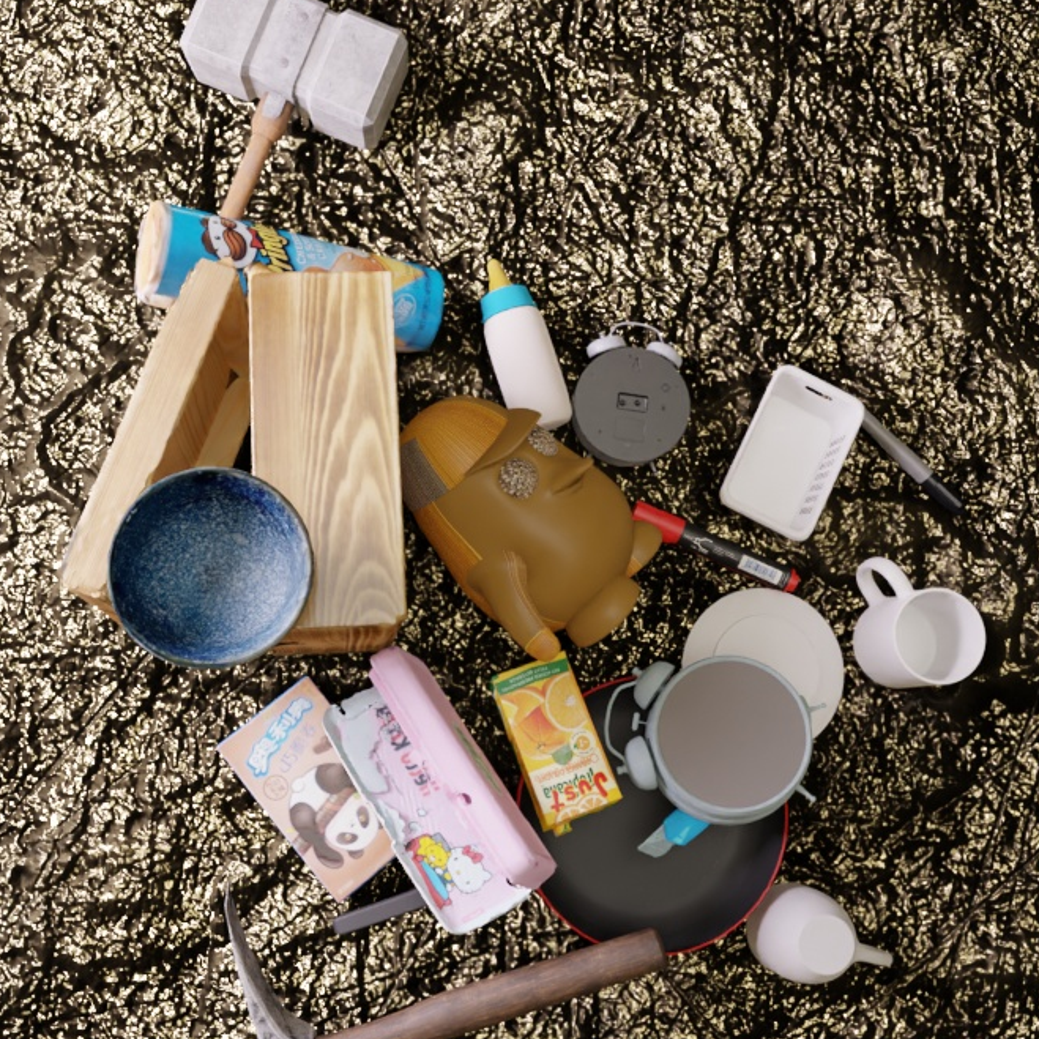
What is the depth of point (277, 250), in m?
1.07
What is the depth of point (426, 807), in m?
1.00
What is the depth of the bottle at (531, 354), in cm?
116.9
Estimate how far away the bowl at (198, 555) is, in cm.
83.6
